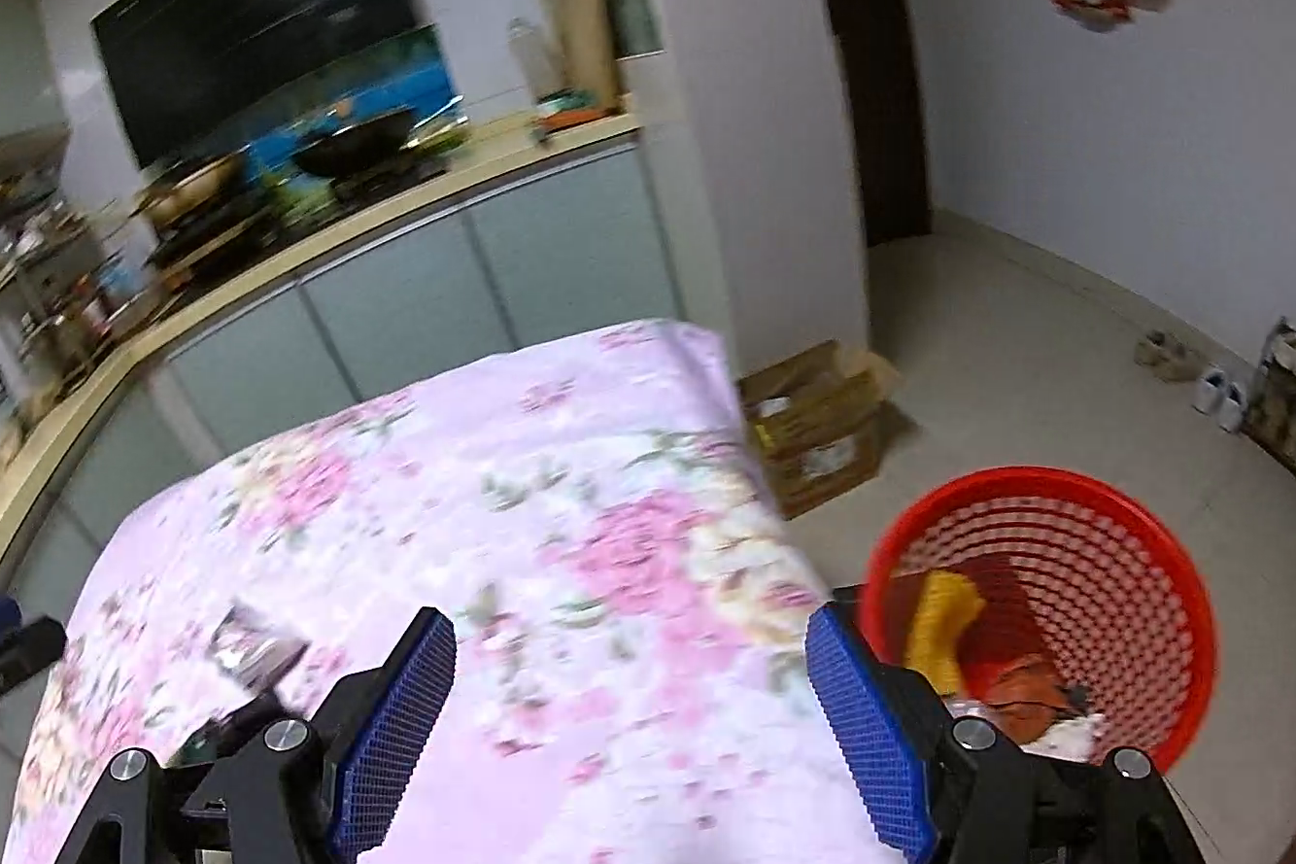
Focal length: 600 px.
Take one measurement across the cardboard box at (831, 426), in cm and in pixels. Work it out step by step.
Actual size ~ 29.9 cm
Edges: (800, 354), (857, 484)
Size in the image = sqrt((857 - 800)**2 + (484 - 354)**2) = 142 px
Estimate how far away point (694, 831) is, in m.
0.199
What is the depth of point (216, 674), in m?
0.319
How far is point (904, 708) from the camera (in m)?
0.080
